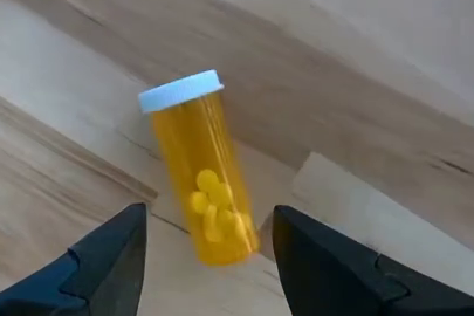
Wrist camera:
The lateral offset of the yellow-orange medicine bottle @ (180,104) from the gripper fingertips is 1 centimetre to the left.
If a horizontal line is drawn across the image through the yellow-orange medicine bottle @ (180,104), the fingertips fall below it.
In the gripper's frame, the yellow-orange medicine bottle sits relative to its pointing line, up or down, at 3 centimetres up.
